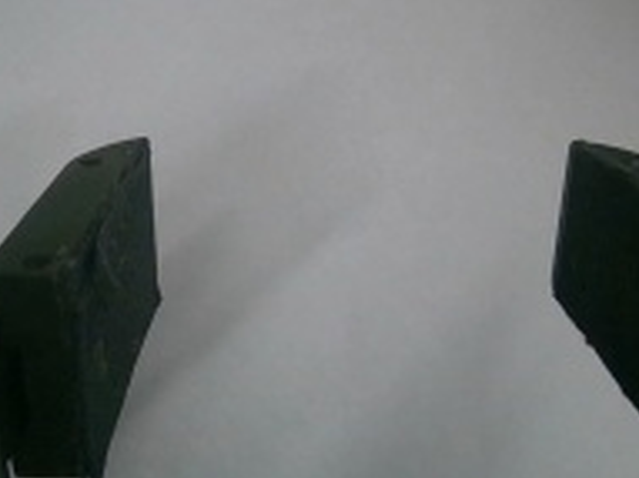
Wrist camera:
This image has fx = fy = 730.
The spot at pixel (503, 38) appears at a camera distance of 0.187 m.
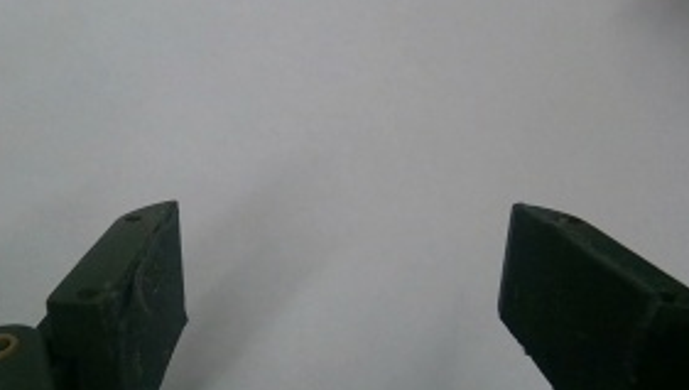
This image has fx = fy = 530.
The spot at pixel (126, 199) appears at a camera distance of 0.144 m.
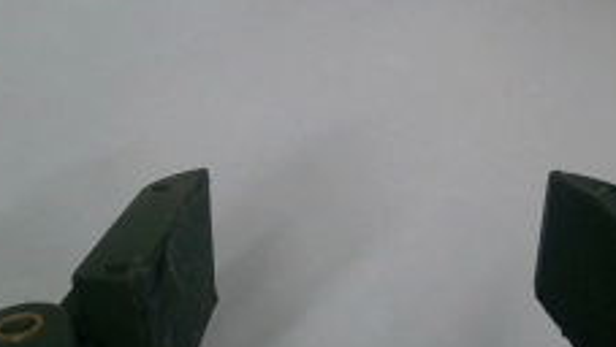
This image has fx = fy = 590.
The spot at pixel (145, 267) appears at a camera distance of 0.070 m.
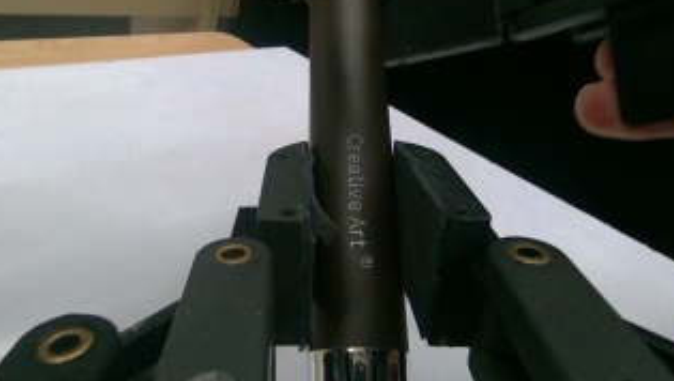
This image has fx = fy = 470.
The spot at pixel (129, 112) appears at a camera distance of 0.298 m.
